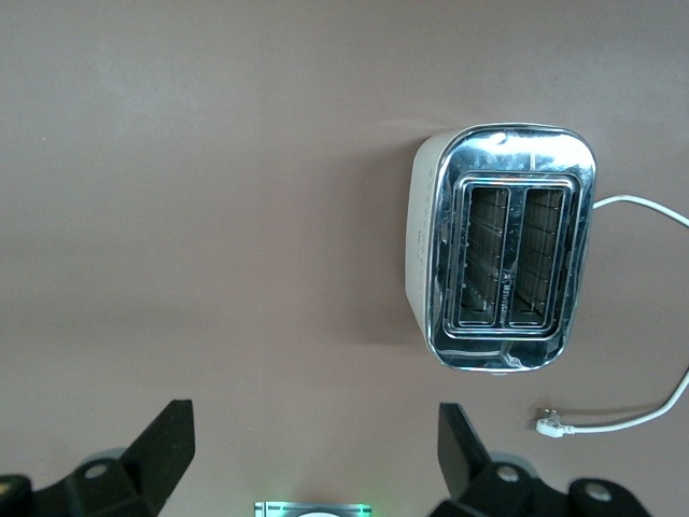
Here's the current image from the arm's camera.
Compute the depth of the spot at pixel (318, 30) in camera coordinates. I need it in inches.
20.3 inches
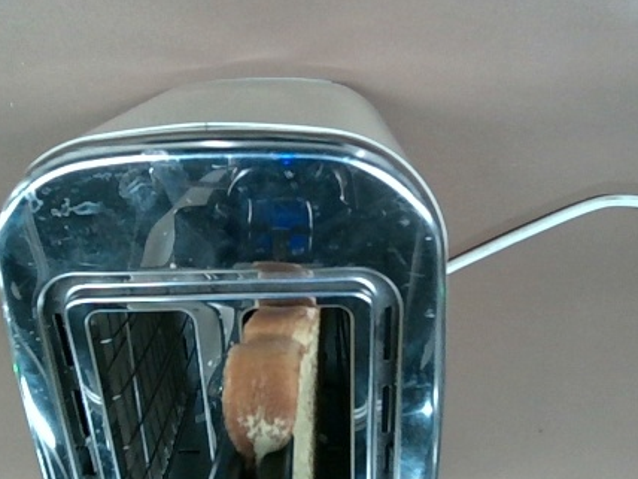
Compute the depth of the bread at (270, 379) in camera coordinates. I need it in inches.
5.7 inches
